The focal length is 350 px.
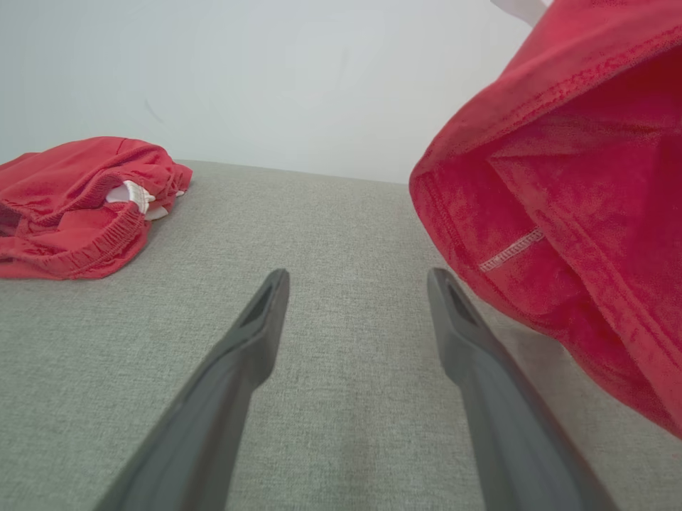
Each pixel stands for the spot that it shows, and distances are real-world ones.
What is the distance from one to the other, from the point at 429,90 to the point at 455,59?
0.195 feet

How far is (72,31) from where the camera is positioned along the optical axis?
546 mm

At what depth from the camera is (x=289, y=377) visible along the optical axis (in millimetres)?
196

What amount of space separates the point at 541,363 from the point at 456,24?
1.758 ft

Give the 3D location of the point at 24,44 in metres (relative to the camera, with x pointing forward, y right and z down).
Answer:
(0.554, -0.514, -0.344)

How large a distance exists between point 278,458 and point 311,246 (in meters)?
0.172

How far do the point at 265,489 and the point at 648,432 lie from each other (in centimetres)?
22.2

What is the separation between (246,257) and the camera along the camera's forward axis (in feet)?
0.917

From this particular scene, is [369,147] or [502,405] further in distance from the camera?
[369,147]

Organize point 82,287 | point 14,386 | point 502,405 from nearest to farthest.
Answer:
point 502,405 → point 14,386 → point 82,287

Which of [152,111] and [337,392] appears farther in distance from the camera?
[152,111]

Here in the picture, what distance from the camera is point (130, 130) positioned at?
0.620 meters

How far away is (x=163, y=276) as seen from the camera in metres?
0.255

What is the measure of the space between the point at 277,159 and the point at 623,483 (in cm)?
62.4

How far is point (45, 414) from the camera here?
169mm

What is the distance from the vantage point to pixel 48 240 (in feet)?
0.818

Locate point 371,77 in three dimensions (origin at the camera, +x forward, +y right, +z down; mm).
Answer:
(571, 52, -293)

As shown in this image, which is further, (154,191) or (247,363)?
(154,191)

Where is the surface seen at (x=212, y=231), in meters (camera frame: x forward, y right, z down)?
(0.309, -0.114, -0.022)

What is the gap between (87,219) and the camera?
26.3cm

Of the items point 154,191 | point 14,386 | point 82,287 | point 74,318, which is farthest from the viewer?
point 154,191

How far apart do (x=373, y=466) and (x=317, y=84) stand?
22.55 inches

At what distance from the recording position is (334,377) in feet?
0.649
